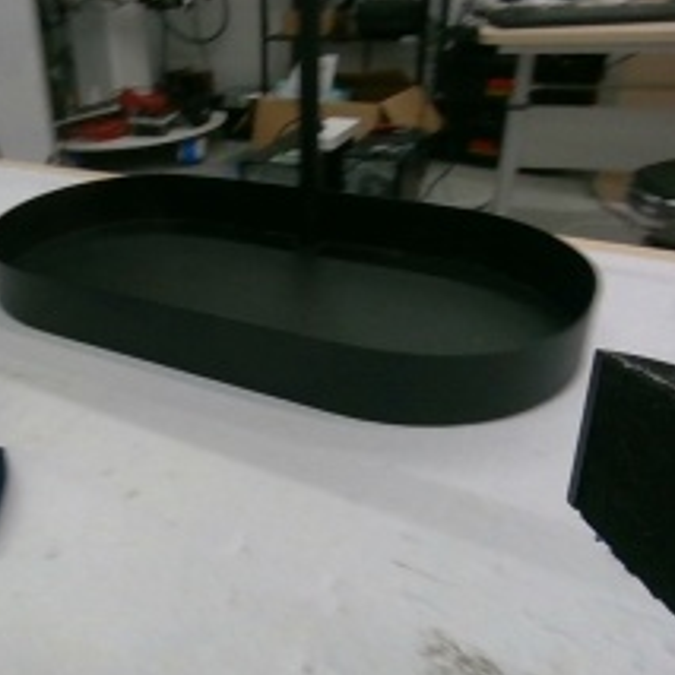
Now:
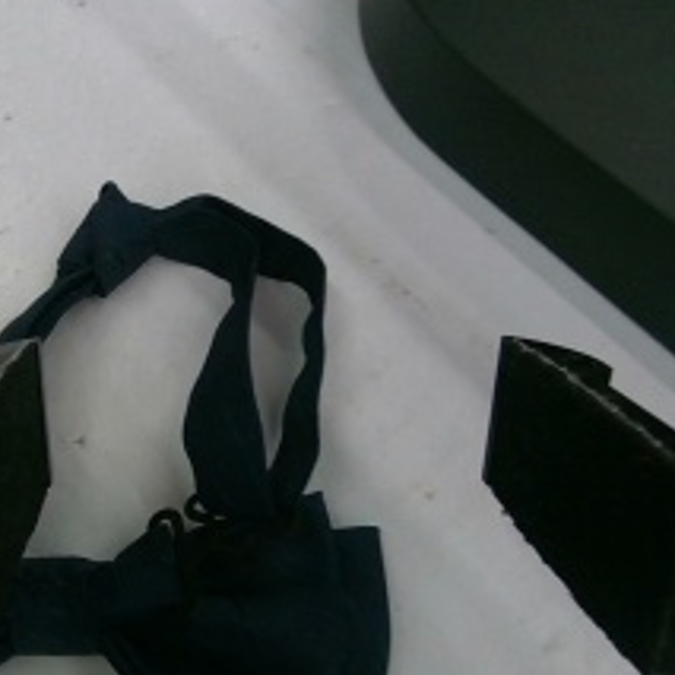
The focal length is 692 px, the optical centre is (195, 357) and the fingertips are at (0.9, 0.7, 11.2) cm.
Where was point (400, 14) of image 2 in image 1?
[28, 279]
